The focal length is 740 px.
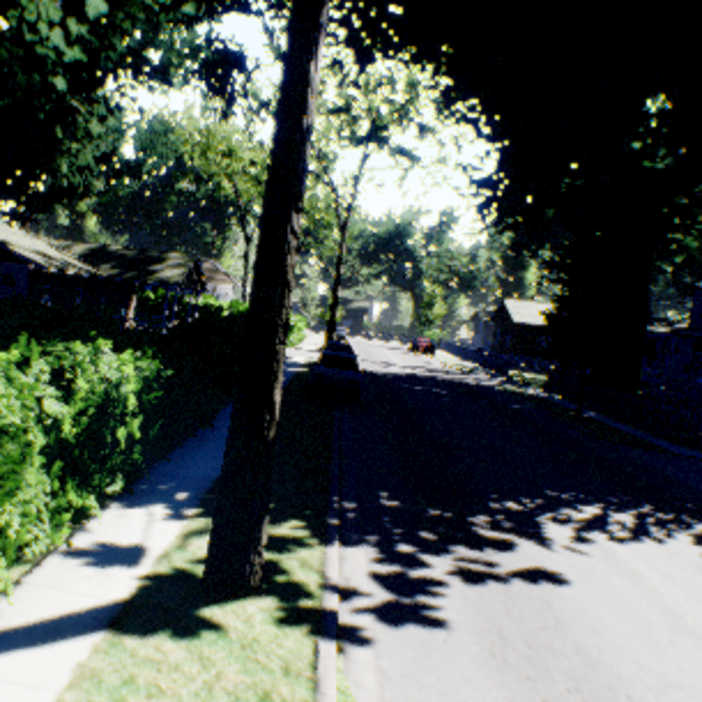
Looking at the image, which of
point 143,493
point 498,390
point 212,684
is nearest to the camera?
point 212,684

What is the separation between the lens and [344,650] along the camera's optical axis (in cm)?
718

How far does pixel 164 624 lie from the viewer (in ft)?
21.9

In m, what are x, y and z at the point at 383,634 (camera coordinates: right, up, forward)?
(0.27, -2.94, 7.73)

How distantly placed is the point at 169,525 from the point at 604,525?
8372 millimetres

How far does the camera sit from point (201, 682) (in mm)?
5801

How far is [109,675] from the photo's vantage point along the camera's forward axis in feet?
18.4

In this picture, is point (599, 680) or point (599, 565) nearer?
point (599, 680)

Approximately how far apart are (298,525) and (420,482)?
5.35 metres

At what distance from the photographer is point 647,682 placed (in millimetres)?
7794

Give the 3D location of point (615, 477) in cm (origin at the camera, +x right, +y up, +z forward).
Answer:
(637, -320, 1974)

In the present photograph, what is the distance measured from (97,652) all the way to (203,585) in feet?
6.33

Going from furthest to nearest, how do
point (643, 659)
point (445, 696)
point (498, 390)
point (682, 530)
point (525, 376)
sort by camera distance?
point (525, 376) > point (498, 390) > point (682, 530) > point (643, 659) > point (445, 696)

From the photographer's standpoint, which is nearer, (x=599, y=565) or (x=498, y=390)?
(x=599, y=565)

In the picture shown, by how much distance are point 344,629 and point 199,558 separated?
200 centimetres

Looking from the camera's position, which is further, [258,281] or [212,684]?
[258,281]

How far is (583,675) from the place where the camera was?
7660mm

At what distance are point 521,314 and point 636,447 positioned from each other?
5017 centimetres

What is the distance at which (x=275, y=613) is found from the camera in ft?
24.4

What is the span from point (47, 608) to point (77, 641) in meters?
0.68

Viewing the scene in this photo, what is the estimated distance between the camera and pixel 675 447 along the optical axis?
90.1 feet

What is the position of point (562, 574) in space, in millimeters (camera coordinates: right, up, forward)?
(2837, -3137, 10883)

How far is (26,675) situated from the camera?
535 centimetres
